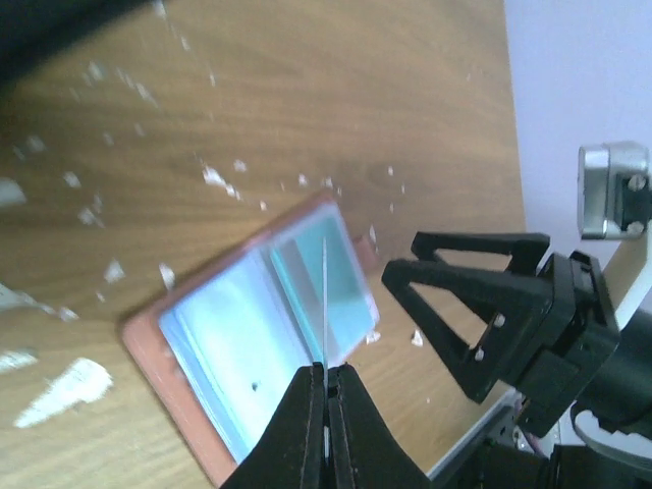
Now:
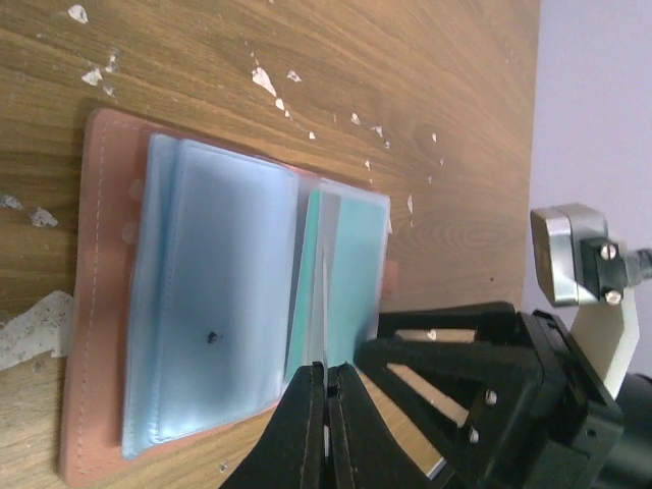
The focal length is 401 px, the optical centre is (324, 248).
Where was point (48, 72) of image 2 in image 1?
[58, 223]
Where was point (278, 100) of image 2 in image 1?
[229, 189]
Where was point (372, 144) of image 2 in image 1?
[323, 195]
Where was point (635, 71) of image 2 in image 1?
[606, 57]
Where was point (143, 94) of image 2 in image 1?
[122, 217]
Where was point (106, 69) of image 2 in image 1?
[94, 209]
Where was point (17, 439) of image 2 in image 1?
[69, 458]
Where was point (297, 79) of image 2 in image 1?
[243, 167]
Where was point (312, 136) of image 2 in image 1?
[263, 207]
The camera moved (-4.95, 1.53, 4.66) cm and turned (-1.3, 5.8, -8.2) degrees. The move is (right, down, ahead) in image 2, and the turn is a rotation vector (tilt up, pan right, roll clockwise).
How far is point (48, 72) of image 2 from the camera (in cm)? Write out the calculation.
Match in image 1: (58, 223)
Lens distortion: small
Corrected for the turn = (58, 223) rotated by (1.3, -5.8, 8.2) degrees = (2, 168)
Disparity in y = 168 − 72 = 96 px
Pixels from centre = 168 − 248 = -80 px
Depth = (focal length × move down − pixels from centre × move ahead) / disparity = (401 × 1.53 − (-80) × 4.66) / 96 = (613.53 − (-372.8)) / 96 = 986.33 / 96 = 10.3 cm
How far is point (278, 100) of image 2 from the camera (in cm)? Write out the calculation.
Match in image 1: (229, 189)
Lens distortion: small
Corrected for the turn = (229, 189) rotated by (1.3, -5.8, 8.2) degrees = (195, 161)
Disparity in x = 195 − 278 = -83 px
Pixels from centre = 195 − 324 = -129 px
Depth = (focal length × move right − pixels from centre × move ahead) / disparity = (401 × (-4.95) − (-129) × 4.66) / (-83) = (-1984.95 − (-601.14)) / (-83) = -1383.81 / (-83) = 16.7 cm
